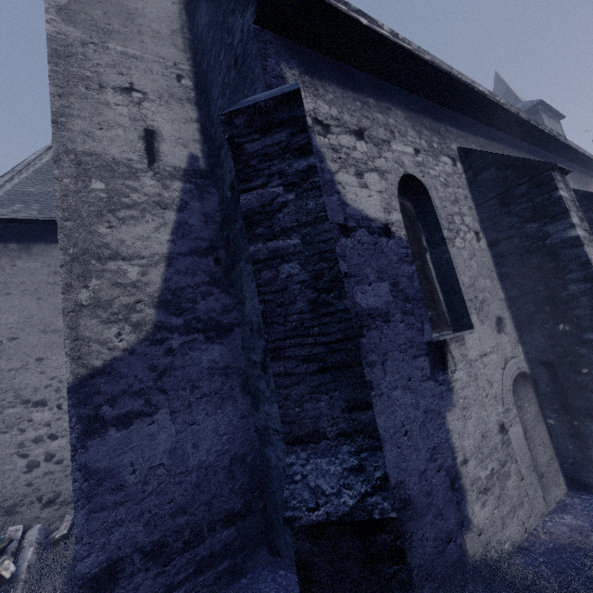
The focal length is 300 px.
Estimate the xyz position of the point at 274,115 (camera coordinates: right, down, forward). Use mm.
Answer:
(-169, -1406, 2301)

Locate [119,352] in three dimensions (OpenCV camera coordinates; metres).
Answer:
(-2.53, 0.80, 4.25)

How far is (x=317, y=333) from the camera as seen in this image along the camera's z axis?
79.2 inches

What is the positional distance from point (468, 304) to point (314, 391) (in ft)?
12.5

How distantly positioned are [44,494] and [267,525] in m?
5.49

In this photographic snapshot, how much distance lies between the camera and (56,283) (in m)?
7.52

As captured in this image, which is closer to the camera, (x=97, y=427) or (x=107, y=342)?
(x=97, y=427)

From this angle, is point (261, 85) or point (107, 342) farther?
point (107, 342)

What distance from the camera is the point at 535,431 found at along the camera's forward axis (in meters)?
4.73

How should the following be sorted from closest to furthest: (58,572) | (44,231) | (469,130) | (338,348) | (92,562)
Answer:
(338,348) < (92,562) < (58,572) < (469,130) < (44,231)

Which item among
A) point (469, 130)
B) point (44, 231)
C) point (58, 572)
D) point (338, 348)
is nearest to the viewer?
point (338, 348)

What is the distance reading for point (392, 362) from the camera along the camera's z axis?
3.57m

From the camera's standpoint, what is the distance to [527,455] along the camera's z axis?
4.46 metres

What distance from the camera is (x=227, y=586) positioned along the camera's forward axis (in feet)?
13.6

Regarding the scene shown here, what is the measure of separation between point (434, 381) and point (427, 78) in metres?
5.02

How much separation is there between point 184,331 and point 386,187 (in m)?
3.82

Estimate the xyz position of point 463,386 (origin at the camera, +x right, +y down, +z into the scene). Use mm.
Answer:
(2325, 1256, 4121)

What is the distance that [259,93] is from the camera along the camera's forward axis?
3.81m

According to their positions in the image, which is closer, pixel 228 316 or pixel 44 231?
pixel 228 316

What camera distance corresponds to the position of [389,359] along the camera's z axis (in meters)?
3.56

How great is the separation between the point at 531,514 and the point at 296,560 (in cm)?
443

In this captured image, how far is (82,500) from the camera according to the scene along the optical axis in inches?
144

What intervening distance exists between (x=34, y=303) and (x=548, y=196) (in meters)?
10.8
